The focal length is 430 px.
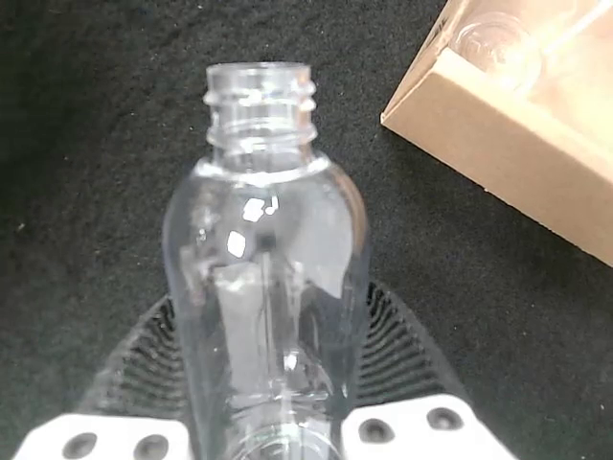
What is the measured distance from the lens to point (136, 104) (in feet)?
0.541

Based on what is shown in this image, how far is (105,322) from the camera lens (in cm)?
16.0

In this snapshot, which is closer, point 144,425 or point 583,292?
point 144,425

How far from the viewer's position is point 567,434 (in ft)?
0.588

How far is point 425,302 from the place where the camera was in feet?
0.582

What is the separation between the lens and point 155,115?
16.5 cm

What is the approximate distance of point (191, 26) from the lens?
0.169m

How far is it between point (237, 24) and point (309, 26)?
29mm

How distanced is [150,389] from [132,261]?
2.49 inches

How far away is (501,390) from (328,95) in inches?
5.47

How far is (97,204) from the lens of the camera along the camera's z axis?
16.2 cm

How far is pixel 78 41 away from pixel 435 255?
0.162 metres

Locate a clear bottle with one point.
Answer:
[264, 239]

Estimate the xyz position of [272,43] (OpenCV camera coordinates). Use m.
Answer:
(-0.011, -0.072, 0.173)

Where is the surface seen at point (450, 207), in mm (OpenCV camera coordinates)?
(62, -7, 180)

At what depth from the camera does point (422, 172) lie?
0.588ft

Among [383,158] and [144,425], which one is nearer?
[144,425]
